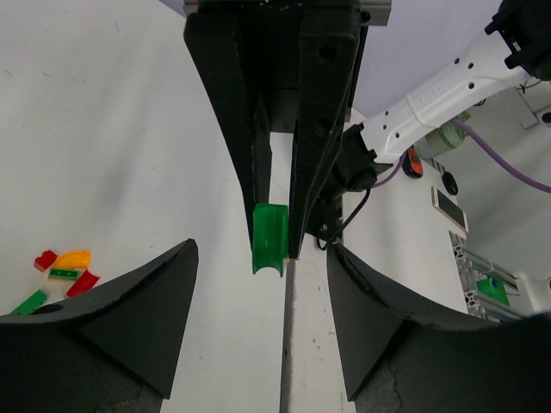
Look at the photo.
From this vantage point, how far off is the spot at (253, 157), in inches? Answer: 6.3 inches or so.
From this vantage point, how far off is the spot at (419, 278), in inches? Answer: 27.9 inches or so.
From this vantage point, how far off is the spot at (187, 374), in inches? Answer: 14.0 inches or so.
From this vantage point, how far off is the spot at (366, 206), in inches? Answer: 27.5 inches or so.
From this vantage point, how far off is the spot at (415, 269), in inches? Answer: 28.0 inches or so.
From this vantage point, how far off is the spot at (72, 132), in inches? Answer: 15.4 inches or so.
